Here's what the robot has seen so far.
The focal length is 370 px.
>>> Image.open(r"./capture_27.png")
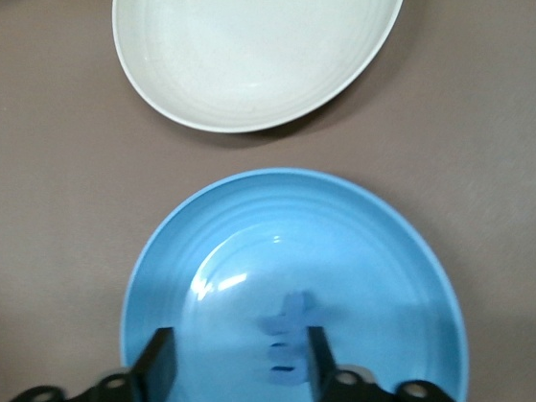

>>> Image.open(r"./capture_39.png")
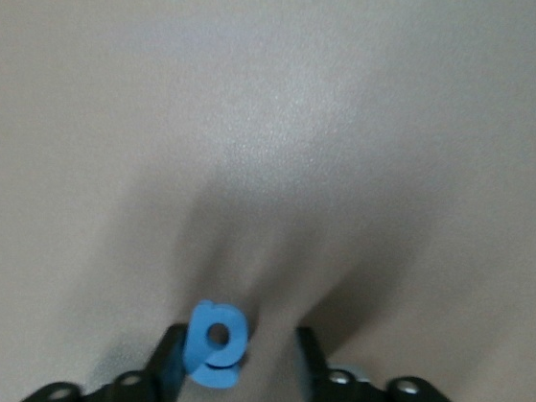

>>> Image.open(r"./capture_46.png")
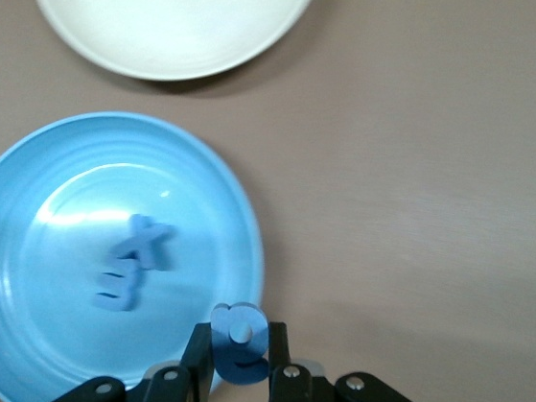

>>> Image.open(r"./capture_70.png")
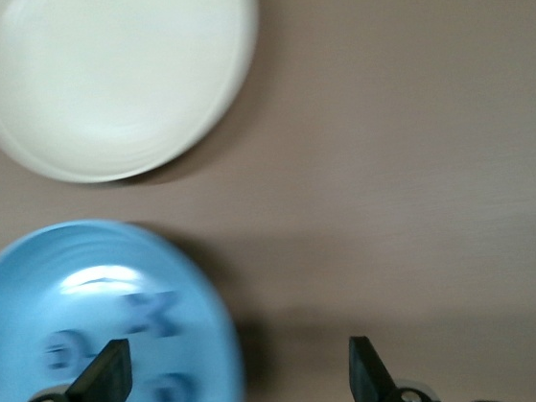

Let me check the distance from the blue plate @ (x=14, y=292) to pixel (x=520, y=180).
0.324m.
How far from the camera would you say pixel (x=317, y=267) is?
0.226m.
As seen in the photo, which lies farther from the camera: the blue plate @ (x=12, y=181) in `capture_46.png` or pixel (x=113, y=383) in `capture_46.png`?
The blue plate @ (x=12, y=181) in `capture_46.png`.
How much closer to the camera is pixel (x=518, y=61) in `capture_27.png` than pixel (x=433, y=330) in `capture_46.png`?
0.032m.
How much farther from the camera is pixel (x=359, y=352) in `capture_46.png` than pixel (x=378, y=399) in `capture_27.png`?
0.133m.
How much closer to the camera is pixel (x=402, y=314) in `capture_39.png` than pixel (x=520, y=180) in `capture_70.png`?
0.063m.
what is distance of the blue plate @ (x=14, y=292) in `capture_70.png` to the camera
0.244m.
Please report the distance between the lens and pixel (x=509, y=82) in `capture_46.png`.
0.254m.
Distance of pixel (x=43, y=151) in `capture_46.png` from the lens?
0.247m.
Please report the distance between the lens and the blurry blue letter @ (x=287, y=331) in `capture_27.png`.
0.227m.
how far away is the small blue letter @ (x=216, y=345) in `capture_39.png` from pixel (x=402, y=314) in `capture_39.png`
0.076m.
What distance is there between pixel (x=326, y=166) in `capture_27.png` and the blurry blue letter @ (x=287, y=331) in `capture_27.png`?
0.105m.
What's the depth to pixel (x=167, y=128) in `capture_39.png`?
0.143m.
